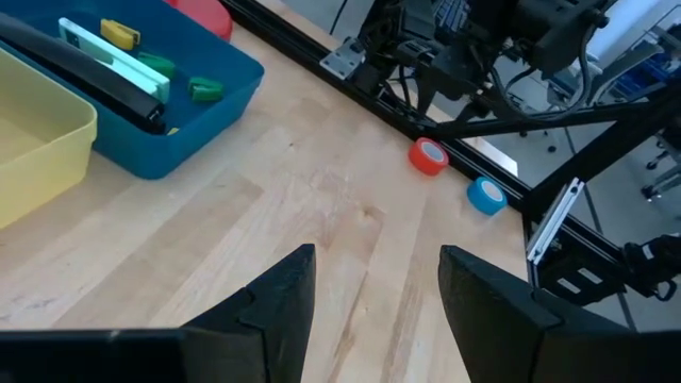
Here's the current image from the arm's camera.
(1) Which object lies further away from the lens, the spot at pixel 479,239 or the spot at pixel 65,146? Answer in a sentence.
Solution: Measured from the camera, the farther of the spot at pixel 479,239 and the spot at pixel 65,146 is the spot at pixel 479,239.
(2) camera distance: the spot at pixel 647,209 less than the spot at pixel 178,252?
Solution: no
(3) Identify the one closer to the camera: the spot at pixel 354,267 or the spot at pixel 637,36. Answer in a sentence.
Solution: Between the spot at pixel 354,267 and the spot at pixel 637,36, the one that comes first in depth is the spot at pixel 354,267.
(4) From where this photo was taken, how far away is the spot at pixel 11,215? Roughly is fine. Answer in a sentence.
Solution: The spot at pixel 11,215 sits 240 mm from the camera.
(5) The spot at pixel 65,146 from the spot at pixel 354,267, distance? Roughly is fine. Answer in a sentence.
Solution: The vector from the spot at pixel 65,146 to the spot at pixel 354,267 has a length of 268 mm.
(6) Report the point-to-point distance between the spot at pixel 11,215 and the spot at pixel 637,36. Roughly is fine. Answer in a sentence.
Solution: The distance from the spot at pixel 11,215 to the spot at pixel 637,36 is 4556 mm.
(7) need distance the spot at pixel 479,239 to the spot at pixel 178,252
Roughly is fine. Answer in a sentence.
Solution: The straight-line distance between the spot at pixel 479,239 and the spot at pixel 178,252 is 398 mm.
